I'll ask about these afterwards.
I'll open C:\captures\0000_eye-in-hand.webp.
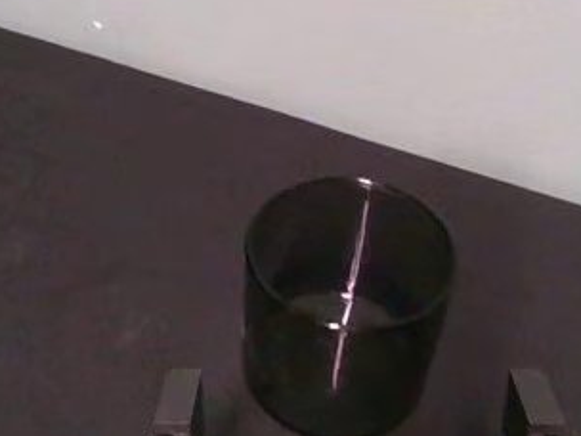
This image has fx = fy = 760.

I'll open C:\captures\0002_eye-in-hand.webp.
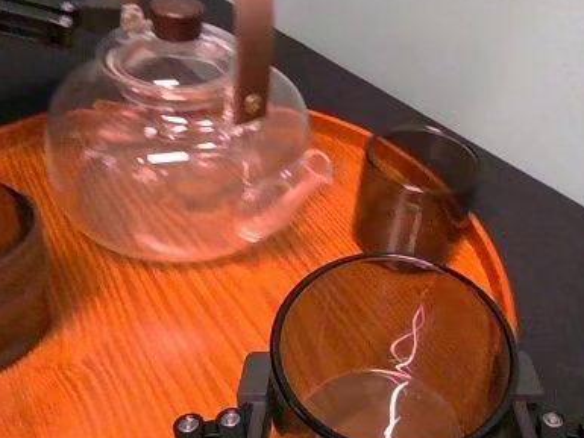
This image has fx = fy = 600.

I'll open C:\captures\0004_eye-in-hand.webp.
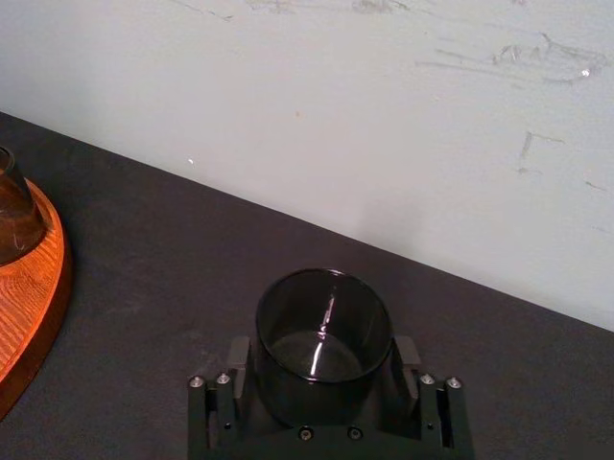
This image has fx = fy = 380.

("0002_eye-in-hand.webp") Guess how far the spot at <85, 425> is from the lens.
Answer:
25.9 centimetres
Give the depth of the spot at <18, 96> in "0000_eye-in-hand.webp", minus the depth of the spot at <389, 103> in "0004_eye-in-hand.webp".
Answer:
13.2 centimetres
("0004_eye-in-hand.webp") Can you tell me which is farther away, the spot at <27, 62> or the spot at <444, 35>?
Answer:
The spot at <27, 62>
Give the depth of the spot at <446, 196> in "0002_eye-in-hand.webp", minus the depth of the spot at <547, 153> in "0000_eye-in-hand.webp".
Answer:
-5.4 centimetres
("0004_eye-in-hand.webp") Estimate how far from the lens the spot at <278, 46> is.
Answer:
26.9 centimetres
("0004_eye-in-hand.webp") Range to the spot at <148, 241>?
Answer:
30.2 centimetres
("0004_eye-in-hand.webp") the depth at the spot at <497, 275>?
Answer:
31.2 centimetres
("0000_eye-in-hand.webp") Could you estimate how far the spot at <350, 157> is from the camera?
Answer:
37.7 centimetres
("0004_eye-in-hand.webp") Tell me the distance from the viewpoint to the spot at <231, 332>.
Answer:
24.7 centimetres
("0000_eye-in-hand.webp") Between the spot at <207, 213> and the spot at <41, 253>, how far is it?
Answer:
7.1 centimetres
